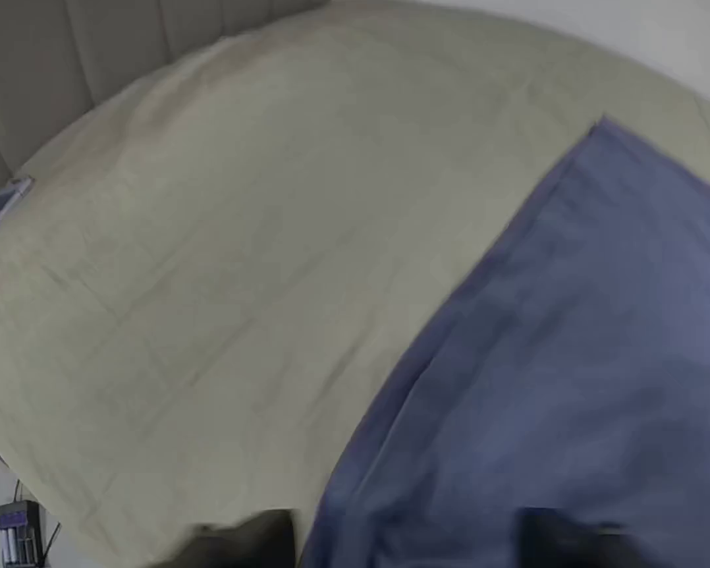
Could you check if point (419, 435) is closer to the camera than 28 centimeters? yes
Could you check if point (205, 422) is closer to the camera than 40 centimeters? yes
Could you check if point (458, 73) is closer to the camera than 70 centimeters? yes
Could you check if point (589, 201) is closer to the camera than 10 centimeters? no
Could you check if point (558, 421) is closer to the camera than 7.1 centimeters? no
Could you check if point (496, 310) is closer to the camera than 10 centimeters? no
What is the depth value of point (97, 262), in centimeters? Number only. 22.0
